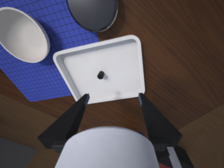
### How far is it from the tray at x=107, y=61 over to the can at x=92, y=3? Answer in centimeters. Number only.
11.1

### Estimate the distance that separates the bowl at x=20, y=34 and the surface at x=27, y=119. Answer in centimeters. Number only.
202.5

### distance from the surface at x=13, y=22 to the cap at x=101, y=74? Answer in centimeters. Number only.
20.2

